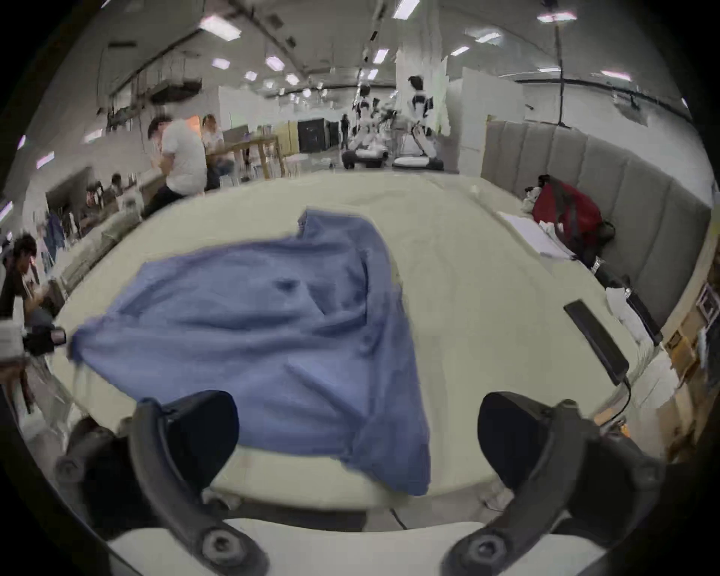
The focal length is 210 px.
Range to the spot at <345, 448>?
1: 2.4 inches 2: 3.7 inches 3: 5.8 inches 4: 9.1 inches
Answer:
3
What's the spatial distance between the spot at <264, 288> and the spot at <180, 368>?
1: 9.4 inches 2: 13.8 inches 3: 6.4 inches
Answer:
3
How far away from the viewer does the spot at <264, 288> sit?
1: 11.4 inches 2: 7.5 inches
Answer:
1
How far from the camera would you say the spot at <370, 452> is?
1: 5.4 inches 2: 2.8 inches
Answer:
1
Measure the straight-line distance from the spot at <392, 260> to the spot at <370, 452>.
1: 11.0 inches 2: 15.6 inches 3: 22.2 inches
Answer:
1
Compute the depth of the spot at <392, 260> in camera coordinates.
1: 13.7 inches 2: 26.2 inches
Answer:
1
